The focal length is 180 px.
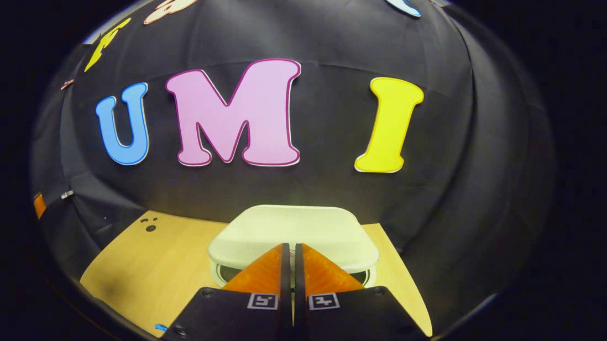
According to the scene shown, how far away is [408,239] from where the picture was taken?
0.645m

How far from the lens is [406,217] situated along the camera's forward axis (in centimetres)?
59.8

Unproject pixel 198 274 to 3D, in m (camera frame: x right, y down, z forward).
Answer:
(-0.303, 0.352, 0.364)

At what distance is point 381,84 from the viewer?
0.338 metres

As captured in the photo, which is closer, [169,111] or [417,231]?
[169,111]

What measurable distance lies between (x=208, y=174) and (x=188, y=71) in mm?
332

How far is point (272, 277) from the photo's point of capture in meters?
0.091

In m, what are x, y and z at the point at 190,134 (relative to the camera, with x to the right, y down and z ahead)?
(-0.289, -0.108, 0.381)

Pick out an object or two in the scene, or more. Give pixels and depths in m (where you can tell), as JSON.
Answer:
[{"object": "lid", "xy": [291, 229]}, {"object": "table", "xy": [158, 260], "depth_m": 0.368}]

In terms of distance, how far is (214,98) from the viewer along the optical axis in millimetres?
341

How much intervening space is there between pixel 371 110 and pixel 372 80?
0.083m

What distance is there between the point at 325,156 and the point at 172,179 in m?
0.486

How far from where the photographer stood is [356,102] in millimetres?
370

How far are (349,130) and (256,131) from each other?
22.2 centimetres

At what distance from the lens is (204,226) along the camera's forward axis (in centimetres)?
60.6

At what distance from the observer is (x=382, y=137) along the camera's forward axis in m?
0.415

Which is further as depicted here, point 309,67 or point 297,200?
point 297,200

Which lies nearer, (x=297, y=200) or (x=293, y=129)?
(x=293, y=129)
